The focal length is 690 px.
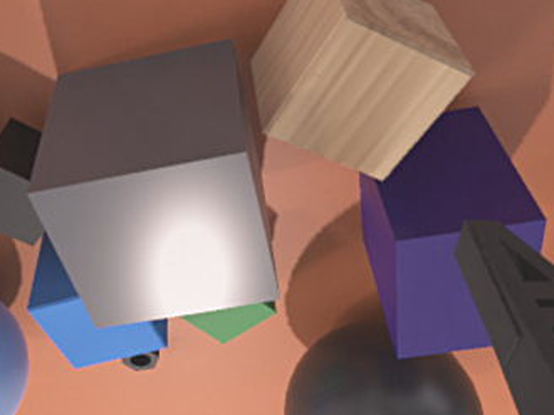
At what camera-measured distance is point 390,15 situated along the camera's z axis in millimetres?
154

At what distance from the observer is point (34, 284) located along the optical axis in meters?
0.203

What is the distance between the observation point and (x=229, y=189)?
0.150m

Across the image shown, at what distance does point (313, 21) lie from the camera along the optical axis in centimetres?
15.4

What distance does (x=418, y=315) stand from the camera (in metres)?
0.190

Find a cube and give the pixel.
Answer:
(7,185)

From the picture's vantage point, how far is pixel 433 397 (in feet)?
0.730

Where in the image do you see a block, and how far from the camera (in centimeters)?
[155, 187], 14.7 centimeters

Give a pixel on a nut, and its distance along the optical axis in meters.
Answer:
[141,360], 0.264 meters

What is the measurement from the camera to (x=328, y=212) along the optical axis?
0.226 meters
